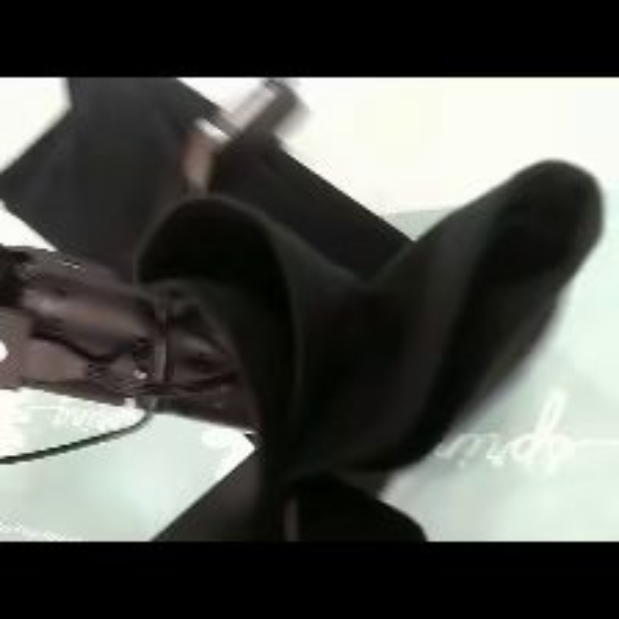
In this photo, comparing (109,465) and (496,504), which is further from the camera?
(109,465)

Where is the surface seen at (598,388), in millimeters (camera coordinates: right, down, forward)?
(177, 24, 342)

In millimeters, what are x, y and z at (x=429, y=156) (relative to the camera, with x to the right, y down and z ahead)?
(99, -115, 389)

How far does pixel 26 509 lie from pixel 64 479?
5.9 cm

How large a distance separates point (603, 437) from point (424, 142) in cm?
20.0

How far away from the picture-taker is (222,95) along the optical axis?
462mm

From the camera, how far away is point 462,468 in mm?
379

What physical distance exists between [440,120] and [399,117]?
2.7 cm

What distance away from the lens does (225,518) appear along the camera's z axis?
0.141 m

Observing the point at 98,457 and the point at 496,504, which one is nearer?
the point at 496,504

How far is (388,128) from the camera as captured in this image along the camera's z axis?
403mm

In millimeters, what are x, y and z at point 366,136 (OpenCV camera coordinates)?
(63, -134, 410)

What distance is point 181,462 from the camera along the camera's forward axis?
0.487 m

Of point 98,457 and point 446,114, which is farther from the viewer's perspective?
point 98,457

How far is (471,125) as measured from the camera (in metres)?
0.376

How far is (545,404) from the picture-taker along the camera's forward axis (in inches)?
13.98

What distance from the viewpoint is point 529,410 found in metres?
0.360

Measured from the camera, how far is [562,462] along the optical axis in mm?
351

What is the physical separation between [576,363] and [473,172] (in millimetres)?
124

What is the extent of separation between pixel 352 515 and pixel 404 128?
315 millimetres

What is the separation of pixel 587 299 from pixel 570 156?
3.11 inches
